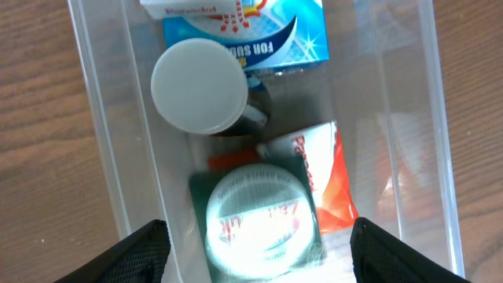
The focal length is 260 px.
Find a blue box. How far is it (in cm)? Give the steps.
Pixel: (273, 34)
Edge pixels: (164, 36), (326, 36)
Apparent span = 326 - 164 = 162 px
Real span ≈ 10.2 cm
Distance = focal length · real span / apparent span = 260 · 10.2 / 162 = 16.4 cm
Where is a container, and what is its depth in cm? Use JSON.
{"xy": [372, 90], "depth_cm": 19.5}
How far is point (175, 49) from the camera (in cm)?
7.6
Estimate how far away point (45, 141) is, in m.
0.194
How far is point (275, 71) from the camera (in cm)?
17.4
